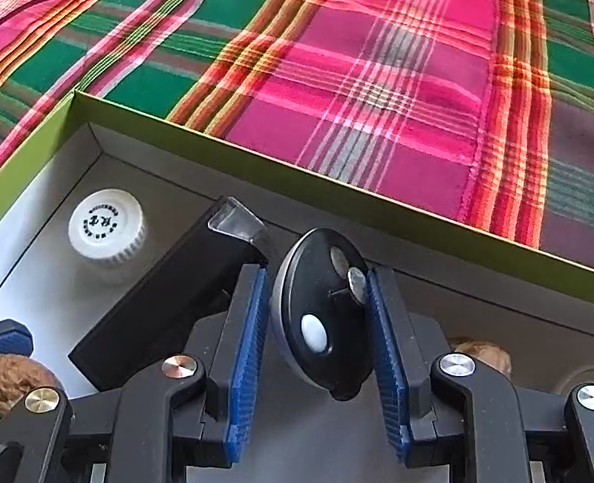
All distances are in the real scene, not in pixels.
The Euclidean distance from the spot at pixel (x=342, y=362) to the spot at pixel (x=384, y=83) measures 133 mm.
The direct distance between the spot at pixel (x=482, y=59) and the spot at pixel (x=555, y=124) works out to 52 mm.
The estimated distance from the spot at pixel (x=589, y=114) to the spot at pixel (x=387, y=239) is 135 mm.
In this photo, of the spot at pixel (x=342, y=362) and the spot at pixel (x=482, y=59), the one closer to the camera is the spot at pixel (x=342, y=362).
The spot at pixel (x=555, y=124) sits 180 mm from the camera.
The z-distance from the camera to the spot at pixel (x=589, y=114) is 180 mm.
